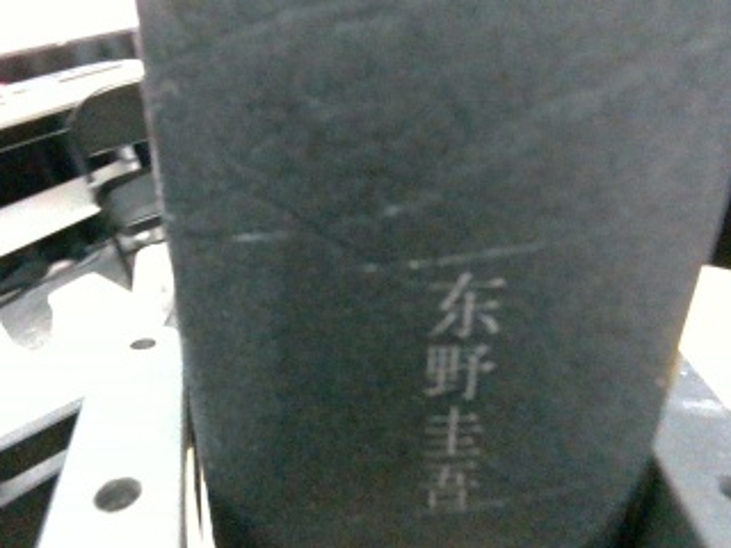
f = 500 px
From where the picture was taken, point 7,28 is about 1.45 m away.
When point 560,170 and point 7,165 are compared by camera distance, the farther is point 7,165.
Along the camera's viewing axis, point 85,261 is 1.98 m out.
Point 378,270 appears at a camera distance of 0.05 m.
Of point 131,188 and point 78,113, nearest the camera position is point 78,113.
